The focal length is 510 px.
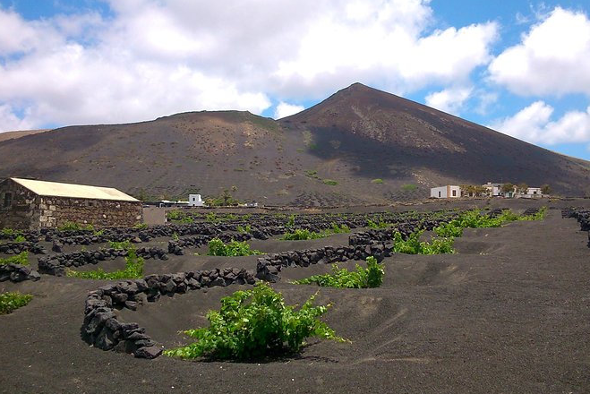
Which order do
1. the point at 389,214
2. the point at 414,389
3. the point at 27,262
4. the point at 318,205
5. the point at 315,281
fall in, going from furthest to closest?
1. the point at 318,205
2. the point at 389,214
3. the point at 27,262
4. the point at 315,281
5. the point at 414,389

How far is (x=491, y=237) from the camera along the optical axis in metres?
21.1

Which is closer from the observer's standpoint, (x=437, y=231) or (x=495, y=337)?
(x=495, y=337)

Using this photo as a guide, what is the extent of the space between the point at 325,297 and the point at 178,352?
4036 mm

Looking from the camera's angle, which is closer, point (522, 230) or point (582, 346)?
point (582, 346)

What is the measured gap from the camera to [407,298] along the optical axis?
32.1ft

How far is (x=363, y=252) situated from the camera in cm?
1588

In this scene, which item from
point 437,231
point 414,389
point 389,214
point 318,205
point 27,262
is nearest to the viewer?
point 414,389

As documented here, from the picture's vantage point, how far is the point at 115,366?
22.2 ft

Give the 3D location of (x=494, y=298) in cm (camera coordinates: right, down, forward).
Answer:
(373, 190, 949)

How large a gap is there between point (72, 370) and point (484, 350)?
539cm

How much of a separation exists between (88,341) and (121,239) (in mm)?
16268

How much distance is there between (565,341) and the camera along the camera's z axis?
21.6 ft

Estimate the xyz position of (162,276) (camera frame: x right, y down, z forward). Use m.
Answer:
(-2.87, 1.72, 11.00)

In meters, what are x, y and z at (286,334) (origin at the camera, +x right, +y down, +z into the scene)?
(-0.11, 1.94, 7.18)

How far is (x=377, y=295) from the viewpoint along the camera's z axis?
10168 millimetres

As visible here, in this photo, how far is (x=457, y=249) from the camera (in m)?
18.3

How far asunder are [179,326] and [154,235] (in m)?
17.9

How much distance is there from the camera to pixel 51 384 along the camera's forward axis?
20.0 ft

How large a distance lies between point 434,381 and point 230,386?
2.26m

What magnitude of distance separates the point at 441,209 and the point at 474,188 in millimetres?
22750

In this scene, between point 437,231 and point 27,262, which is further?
point 437,231

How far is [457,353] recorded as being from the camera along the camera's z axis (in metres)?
6.41
